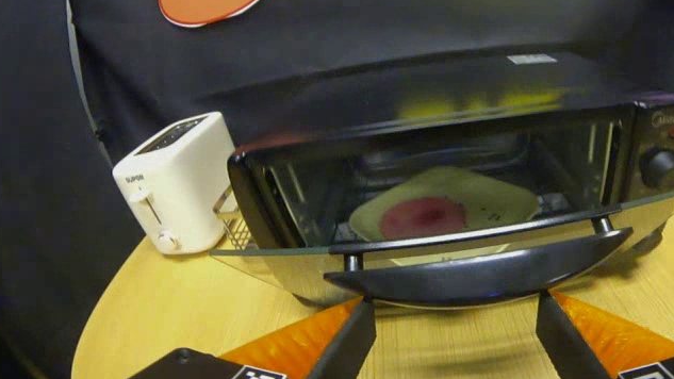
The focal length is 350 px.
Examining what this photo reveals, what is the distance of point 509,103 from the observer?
173 mm

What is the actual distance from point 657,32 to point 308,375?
0.775 m

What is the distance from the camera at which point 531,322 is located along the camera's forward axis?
0.718ft

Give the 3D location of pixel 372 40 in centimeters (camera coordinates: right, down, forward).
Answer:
(4.2, -26.5, 49.3)

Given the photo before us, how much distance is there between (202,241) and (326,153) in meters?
0.305

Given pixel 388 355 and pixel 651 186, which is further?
pixel 388 355

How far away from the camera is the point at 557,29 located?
1.378 ft

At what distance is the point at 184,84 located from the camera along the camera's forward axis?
0.574m

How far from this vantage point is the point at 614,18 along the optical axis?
37.9 cm

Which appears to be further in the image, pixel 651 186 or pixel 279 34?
pixel 279 34

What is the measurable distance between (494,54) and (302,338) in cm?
53.8

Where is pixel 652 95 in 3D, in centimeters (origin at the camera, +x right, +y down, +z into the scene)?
(19.4, -6.7, 13.7)

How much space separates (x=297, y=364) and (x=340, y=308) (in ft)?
0.153

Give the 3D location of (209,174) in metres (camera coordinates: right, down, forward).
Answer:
(-0.185, -0.020, 0.461)

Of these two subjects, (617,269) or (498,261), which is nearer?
(498,261)

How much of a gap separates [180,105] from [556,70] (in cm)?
62.1

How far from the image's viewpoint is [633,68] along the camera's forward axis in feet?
1.366

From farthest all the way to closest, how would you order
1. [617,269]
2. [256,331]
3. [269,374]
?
[256,331] > [617,269] > [269,374]

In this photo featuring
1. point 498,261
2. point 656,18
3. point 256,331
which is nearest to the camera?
point 498,261

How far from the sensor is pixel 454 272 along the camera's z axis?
0.413 feet

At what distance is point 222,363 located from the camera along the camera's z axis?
0.297ft

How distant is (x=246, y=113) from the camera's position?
0.584m

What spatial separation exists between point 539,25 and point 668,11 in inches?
12.62
